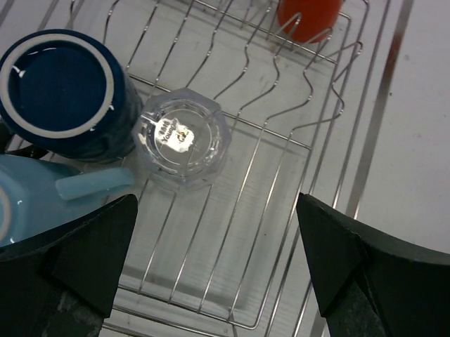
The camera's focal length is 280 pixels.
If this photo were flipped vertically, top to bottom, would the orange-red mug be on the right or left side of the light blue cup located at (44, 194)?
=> Right.
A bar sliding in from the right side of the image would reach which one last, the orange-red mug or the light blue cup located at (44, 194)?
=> The light blue cup.
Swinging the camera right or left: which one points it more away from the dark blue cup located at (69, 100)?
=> Right.
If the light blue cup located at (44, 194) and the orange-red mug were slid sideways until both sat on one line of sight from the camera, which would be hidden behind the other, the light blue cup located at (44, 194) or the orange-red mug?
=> The orange-red mug.
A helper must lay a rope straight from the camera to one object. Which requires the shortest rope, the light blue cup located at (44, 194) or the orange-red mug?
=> The light blue cup.
